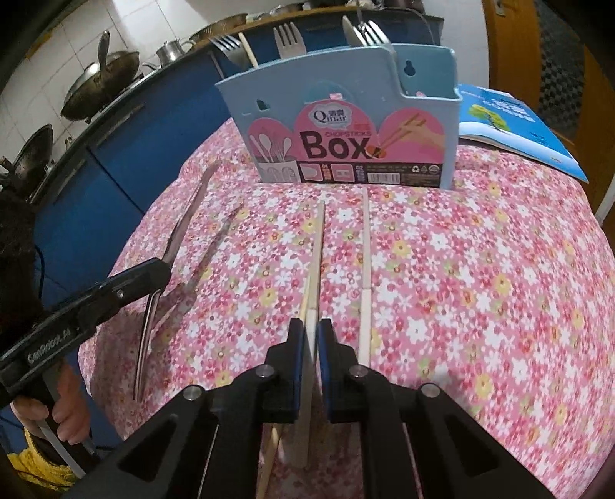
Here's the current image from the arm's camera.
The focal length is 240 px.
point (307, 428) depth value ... 100mm.
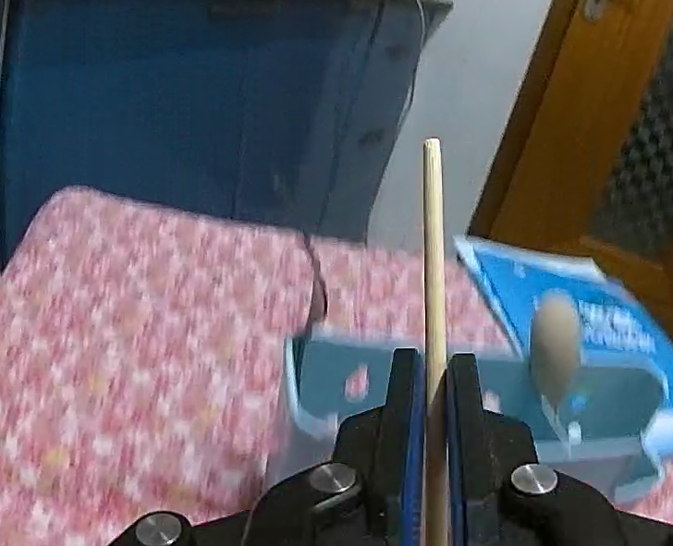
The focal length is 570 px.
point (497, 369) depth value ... 258mm.
